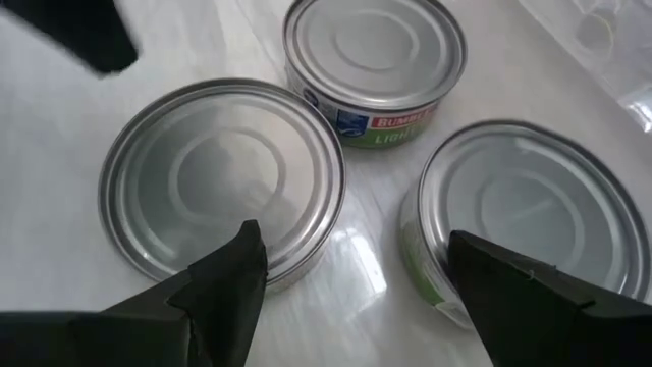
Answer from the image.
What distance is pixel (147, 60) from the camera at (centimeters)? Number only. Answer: 15.7
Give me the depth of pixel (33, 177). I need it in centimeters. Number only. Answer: 13.1
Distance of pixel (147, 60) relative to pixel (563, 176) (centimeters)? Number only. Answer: 18.5
